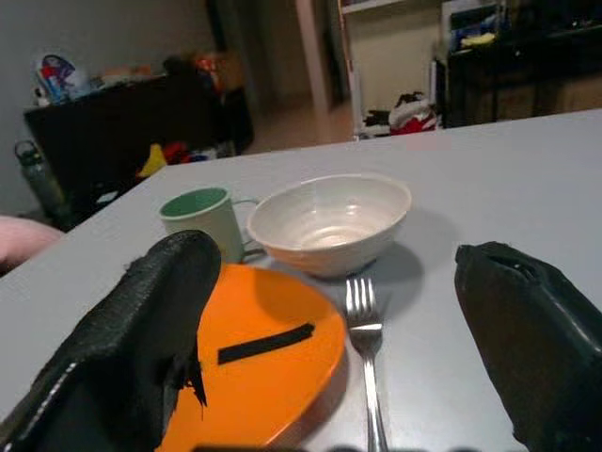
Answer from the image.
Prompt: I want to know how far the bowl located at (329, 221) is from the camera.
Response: Somewhere near 44.0 cm.

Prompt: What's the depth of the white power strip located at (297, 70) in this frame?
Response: There isn't a white power strip in this view.

